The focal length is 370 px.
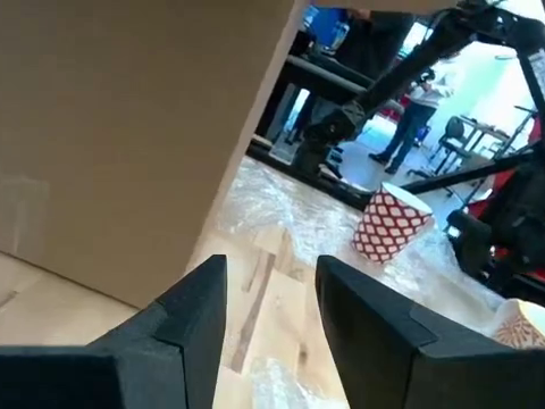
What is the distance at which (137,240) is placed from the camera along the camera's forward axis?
267 mm

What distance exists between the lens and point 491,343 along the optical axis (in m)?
0.063

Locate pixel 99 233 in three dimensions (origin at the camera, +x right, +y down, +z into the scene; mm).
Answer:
(-131, 22, 266)

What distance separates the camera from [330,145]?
29.39 inches

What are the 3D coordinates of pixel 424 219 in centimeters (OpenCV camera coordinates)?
(21.5, 2.2, 54.3)

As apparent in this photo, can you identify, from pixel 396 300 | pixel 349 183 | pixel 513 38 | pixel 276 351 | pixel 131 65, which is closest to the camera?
pixel 396 300

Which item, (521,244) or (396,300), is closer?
(396,300)

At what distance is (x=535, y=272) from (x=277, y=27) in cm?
61.3

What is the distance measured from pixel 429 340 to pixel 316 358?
12.17 inches

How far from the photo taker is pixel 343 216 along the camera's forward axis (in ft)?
2.289

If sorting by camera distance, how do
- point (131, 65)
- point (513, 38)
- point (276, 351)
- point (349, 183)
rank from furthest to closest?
1. point (349, 183)
2. point (513, 38)
3. point (276, 351)
4. point (131, 65)

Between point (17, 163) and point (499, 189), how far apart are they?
0.728 m

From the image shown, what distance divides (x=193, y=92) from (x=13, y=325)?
7.89 inches

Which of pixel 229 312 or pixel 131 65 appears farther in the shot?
pixel 229 312

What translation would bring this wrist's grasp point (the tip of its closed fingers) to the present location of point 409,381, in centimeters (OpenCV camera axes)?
(2.1, 0.8, -4.9)

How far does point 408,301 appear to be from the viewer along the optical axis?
77mm

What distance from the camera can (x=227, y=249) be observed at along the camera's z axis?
43.2 centimetres

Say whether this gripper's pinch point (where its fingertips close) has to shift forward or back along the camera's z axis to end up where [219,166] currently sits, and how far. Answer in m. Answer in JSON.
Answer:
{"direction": "forward", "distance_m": 0.131}

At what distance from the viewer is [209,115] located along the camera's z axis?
8.93 inches

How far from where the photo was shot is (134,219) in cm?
25.9

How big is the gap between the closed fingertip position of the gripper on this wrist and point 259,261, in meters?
0.335

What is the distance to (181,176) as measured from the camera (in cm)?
24.4

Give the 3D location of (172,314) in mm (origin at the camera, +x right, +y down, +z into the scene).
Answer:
(-19, 20, 67)

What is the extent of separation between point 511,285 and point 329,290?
2.967ft

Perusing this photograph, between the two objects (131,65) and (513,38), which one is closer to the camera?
(131,65)

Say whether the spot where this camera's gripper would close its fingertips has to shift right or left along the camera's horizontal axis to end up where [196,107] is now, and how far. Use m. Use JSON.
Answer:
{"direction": "left", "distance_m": 0.048}

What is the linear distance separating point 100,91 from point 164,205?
0.084 meters
